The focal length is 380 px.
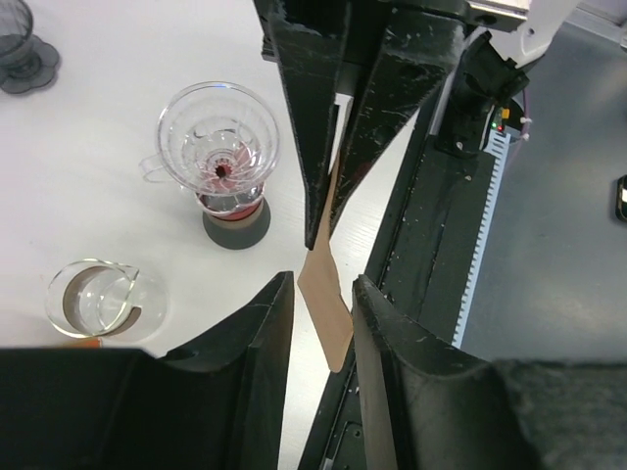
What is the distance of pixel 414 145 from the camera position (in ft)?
1.953

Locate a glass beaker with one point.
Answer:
[93,297]

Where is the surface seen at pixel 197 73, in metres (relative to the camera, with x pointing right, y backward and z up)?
(-0.182, -0.573, 0.243)

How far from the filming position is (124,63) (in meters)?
0.561

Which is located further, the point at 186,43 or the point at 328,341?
the point at 186,43

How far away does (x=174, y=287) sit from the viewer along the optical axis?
49.2cm

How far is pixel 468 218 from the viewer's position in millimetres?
567

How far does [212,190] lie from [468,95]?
0.422m

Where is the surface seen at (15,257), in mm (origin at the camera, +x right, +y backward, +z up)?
(-382, -476, -27)

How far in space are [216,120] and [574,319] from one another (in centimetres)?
55.6

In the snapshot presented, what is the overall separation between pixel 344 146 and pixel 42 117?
1.836 feet

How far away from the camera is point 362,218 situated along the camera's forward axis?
21.69 inches

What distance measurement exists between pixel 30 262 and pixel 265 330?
0.522 meters

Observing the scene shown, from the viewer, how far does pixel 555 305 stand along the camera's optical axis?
552 mm

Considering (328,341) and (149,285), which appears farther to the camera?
(149,285)

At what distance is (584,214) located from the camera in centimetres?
59.6

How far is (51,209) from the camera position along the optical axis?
1.629ft

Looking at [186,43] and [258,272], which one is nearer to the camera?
[258,272]

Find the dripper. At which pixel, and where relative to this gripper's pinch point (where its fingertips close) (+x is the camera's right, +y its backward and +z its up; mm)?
(217,147), offset (-102, -234, 108)
